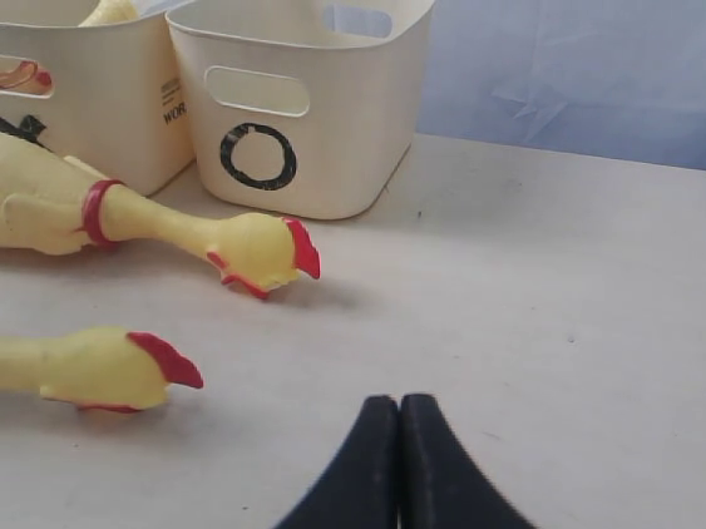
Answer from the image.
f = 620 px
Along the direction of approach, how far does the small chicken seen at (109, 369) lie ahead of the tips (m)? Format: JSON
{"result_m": 0.164}
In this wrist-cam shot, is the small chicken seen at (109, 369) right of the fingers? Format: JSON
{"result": false}
